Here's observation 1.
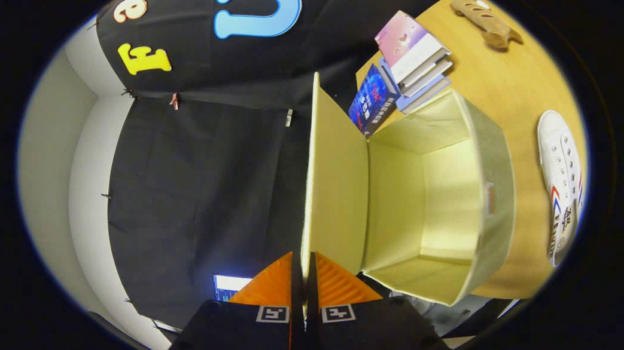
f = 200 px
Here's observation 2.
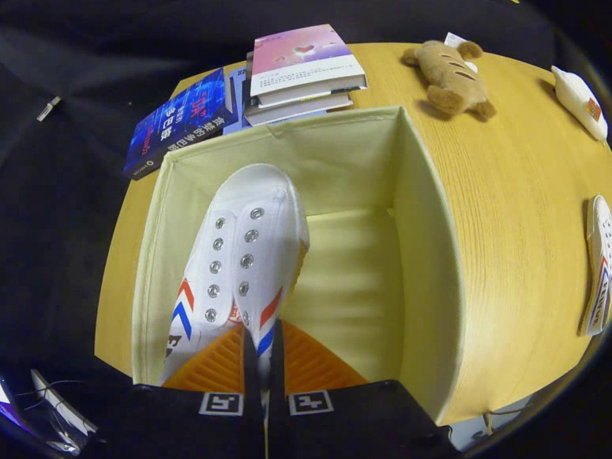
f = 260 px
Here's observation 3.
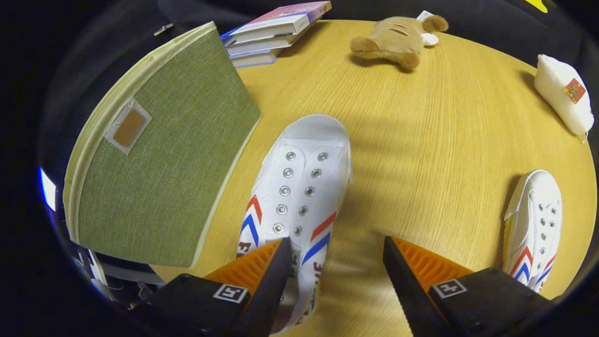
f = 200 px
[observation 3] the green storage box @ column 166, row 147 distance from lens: 16.0 cm
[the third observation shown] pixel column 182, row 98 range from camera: 15.9 cm
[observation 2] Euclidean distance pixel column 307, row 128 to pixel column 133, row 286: 37.2 cm
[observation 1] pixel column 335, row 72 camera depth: 80.6 cm
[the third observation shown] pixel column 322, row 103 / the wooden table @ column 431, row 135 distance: 15.3 cm
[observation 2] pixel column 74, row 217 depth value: 56.9 cm
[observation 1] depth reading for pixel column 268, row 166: 97.4 cm
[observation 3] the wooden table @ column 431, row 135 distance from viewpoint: 19.9 cm
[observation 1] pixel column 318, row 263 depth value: 11.9 cm
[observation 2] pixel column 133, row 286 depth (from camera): 33.7 cm
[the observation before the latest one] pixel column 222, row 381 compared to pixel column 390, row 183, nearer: pixel column 222, row 381
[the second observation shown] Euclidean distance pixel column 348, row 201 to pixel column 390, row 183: 5.5 cm
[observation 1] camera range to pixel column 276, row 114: 102.7 cm
